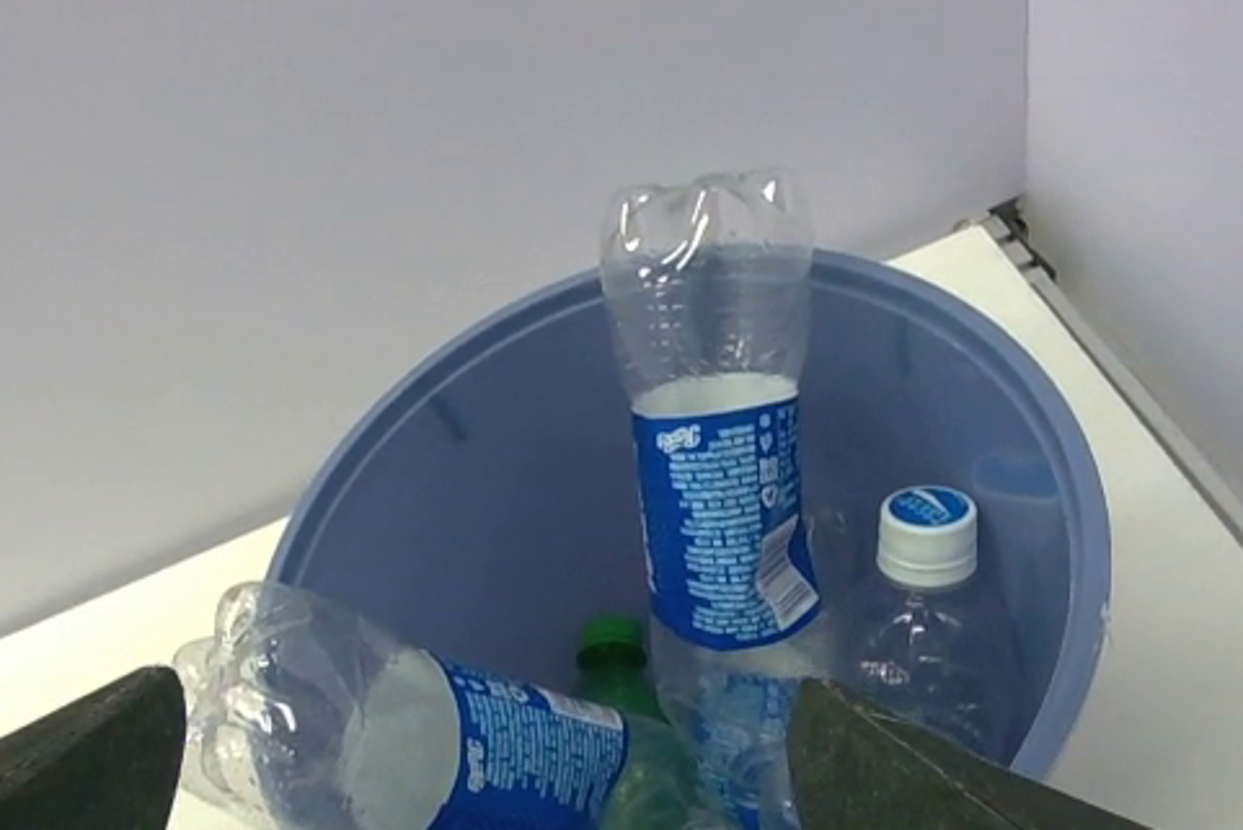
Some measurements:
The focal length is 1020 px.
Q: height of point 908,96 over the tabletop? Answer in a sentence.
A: It's 0.106 m up.
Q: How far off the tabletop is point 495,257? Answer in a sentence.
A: Its height is 0.124 m.
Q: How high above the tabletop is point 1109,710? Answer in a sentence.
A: It's 0.000 m up.
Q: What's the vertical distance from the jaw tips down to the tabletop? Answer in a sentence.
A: The tips are 0.376 m up.
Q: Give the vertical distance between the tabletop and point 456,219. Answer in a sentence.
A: Its height is 0.160 m.
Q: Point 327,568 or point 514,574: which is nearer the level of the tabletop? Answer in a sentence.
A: It's point 514,574.
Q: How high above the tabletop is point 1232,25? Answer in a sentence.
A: It's 0.188 m up.
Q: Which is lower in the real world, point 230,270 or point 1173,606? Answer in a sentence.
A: It's point 1173,606.
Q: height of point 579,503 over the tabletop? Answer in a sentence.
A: It's 0.188 m up.
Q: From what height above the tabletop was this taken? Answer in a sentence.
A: It's 0.499 m up.
